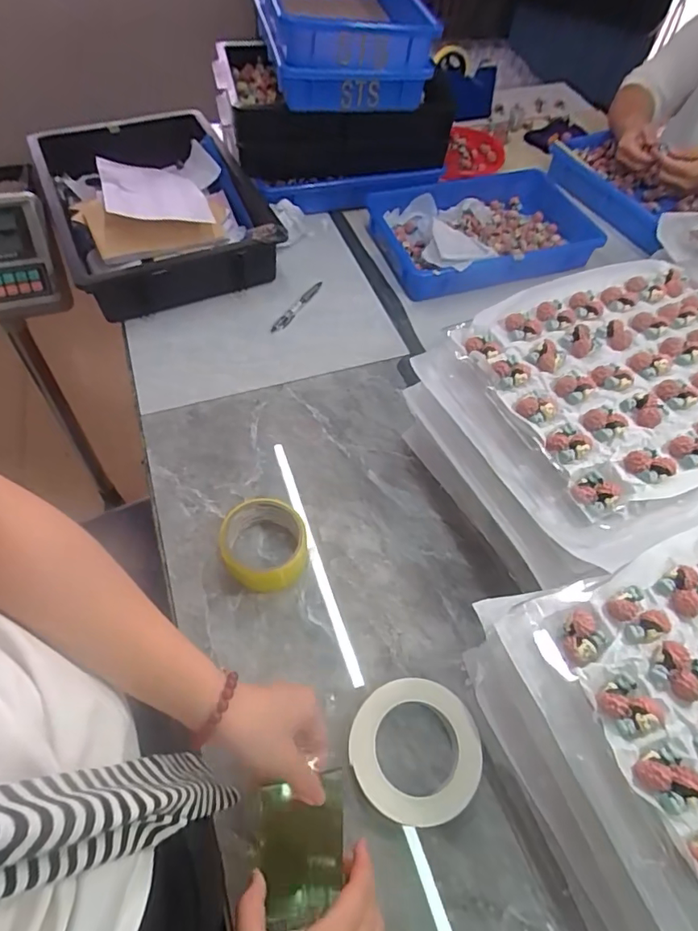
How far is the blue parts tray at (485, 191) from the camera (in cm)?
90.1
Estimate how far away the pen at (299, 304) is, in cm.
80.7
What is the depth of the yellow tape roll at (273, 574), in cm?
55.9
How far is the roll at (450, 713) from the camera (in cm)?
46.5
